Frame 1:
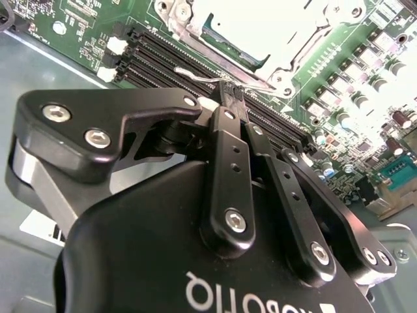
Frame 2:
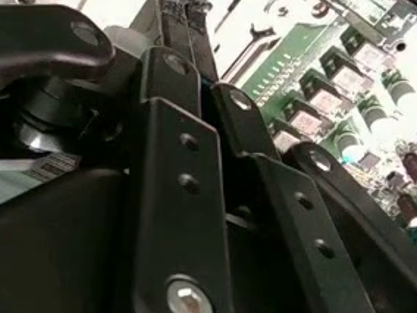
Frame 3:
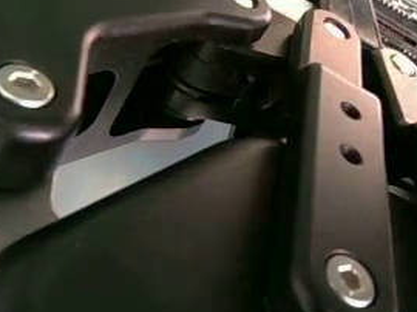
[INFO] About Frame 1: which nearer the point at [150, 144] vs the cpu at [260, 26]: point at [150, 144]
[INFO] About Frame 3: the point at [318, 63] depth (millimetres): 107
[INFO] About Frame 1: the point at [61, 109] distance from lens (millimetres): 75
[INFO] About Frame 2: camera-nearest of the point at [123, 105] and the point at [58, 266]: point at [58, 266]
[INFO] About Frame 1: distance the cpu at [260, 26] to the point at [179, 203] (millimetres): 119
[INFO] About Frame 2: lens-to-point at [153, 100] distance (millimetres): 106
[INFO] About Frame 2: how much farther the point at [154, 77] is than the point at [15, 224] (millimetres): 44
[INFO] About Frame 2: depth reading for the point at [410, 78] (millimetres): 214
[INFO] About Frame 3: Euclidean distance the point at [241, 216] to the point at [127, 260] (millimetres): 18
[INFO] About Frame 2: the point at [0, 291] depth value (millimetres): 65
